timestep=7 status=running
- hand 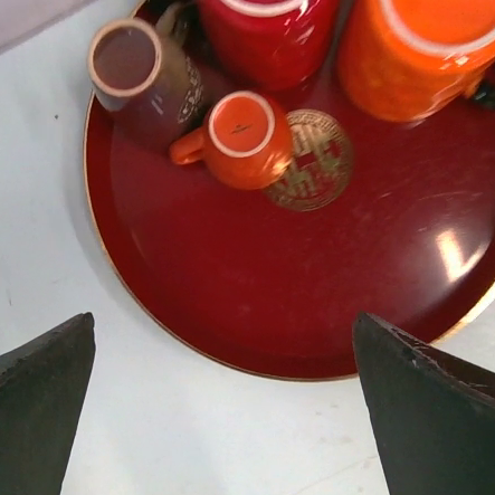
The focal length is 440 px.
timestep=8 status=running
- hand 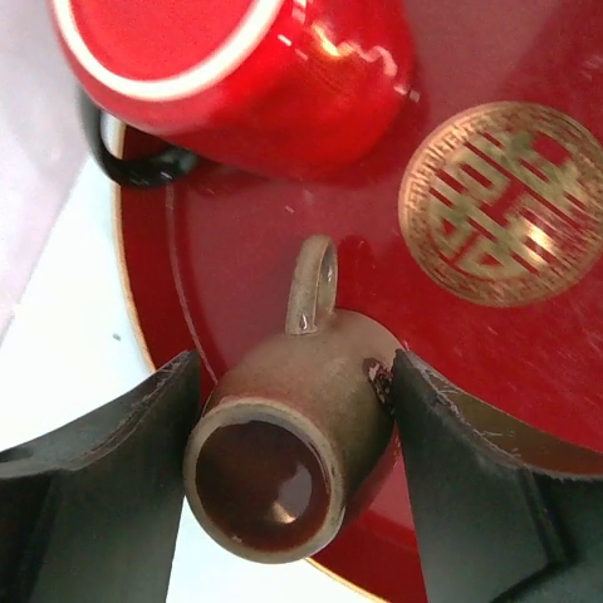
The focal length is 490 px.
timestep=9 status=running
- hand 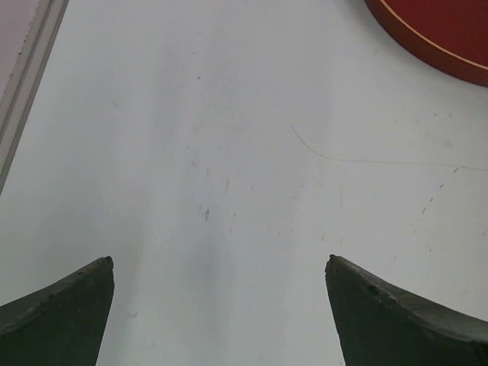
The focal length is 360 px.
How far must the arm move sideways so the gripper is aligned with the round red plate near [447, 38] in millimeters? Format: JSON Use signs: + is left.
{"left_mm": -204}

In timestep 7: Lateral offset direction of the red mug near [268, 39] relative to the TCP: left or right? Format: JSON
{"value": "right"}

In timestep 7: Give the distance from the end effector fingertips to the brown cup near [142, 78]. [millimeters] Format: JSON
{"value_mm": 150}

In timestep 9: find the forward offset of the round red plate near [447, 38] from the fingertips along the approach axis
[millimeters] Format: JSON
{"value_mm": 252}

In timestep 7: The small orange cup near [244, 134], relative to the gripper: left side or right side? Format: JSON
{"value": "right"}

